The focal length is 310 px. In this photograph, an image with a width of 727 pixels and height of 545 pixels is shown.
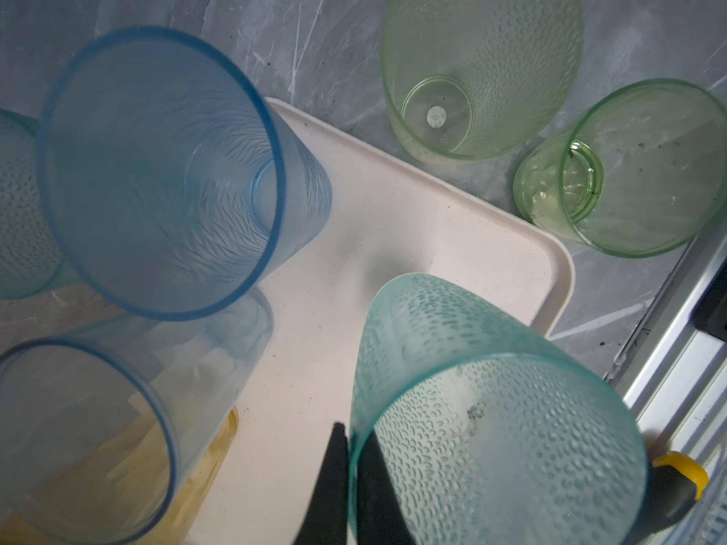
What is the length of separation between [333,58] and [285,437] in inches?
11.23

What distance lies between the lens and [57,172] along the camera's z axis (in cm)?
9.7

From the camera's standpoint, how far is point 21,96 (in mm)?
233

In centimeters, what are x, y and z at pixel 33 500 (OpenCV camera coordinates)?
(-13.6, 8.8, 12.2)

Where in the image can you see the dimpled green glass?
(480, 75)

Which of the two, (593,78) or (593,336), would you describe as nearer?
(593,78)

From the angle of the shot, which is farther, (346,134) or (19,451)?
(346,134)

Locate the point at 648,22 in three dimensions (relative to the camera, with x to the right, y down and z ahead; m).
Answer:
(0.181, -0.148, 0.198)

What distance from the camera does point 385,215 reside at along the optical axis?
227 millimetres

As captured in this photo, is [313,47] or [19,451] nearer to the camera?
[19,451]

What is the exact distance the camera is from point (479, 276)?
0.757 feet

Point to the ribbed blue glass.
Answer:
(164, 175)

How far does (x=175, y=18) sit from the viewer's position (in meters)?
0.215

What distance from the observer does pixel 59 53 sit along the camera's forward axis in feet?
0.740

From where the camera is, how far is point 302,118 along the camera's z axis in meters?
0.212

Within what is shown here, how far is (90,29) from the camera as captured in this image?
0.221 meters

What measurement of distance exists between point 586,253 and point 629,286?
3.9cm

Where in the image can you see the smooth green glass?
(626,164)

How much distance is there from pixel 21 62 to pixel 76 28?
5.6 centimetres

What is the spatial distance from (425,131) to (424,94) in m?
0.023
